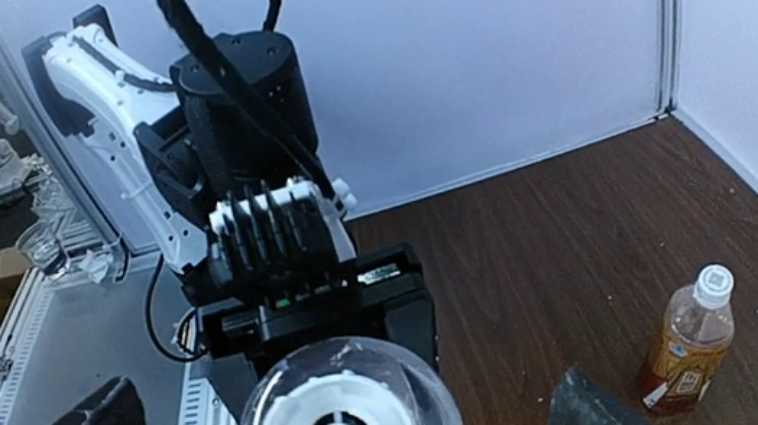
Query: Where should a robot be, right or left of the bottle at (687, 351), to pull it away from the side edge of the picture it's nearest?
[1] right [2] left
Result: [2]
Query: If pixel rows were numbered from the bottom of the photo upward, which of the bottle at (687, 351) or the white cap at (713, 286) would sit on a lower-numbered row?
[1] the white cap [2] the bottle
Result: [2]
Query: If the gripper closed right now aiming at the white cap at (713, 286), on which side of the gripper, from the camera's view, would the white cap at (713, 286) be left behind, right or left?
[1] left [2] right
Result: [2]
